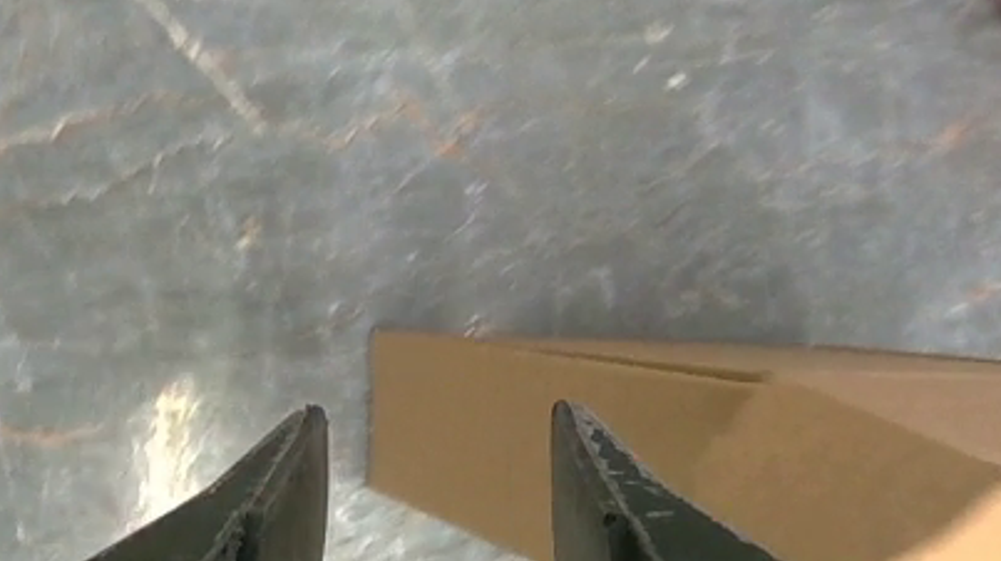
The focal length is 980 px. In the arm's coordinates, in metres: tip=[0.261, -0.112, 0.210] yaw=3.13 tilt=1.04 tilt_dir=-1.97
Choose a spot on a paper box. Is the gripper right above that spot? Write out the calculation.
Paper box: pixel (922, 482)
Going straight down, the gripper lands at: (114, 385)
Gap right in the picture ≈ 0.090 m
Gap up in the picture ≈ -0.013 m
Picture right, in the arm's axes = (cos(yaw), sin(yaw)) = (cos(3.13), sin(3.13)) = (-1.000, 0.012)
Picture up, in the arm's axes = (-sin(yaw), cos(yaw)) = (-0.012, -1.000)
Move = gap right × picture right + gap up × picture up = 0.090 × (-1.000, 0.012) + (-0.013) × (-0.012, -1.000) = (-0.090, 0.014) m
Goal = tip + move = (0.261, -0.112) + (-0.090, 0.014) = (0.171, -0.098) m
Distance to move = √((-0.090)² + 0.014²) = 0.091 m
Lined up (within 0.02 m)? 0.091 ≥ 0.02, so no
